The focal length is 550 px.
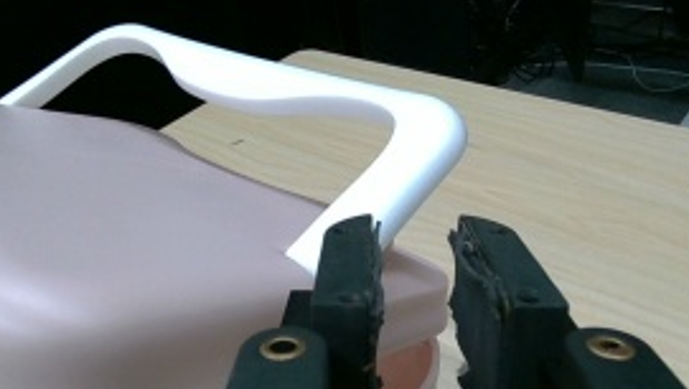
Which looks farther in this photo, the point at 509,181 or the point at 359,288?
the point at 509,181

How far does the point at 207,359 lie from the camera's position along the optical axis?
0.097 meters

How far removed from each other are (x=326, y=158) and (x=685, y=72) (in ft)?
5.702

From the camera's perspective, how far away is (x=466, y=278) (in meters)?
0.091

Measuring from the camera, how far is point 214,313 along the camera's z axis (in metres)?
0.101

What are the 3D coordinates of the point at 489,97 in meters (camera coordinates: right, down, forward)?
(0.156, -0.103, 0.592)

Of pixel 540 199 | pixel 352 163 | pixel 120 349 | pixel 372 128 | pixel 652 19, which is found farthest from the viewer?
pixel 652 19

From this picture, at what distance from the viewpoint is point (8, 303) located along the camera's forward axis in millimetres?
106

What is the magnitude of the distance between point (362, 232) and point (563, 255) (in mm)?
339

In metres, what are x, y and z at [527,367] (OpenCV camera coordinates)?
(0.025, 0.024, 0.074)

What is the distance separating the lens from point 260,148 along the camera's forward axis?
578mm

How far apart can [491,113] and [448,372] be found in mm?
317

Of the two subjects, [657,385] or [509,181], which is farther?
[509,181]

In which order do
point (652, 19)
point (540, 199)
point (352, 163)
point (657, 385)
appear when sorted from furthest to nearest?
point (652, 19) → point (352, 163) → point (540, 199) → point (657, 385)

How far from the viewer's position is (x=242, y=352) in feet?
0.223

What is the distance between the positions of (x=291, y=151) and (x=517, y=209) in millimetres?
237

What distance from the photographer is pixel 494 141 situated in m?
0.525

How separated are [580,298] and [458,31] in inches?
57.20

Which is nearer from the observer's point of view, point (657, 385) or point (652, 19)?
point (657, 385)

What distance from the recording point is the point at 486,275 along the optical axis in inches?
3.33

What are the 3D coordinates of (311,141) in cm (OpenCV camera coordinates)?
(-3.3, -5.4, 57.6)

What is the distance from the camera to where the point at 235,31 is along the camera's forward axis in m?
1.595

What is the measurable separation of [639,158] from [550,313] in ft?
1.516
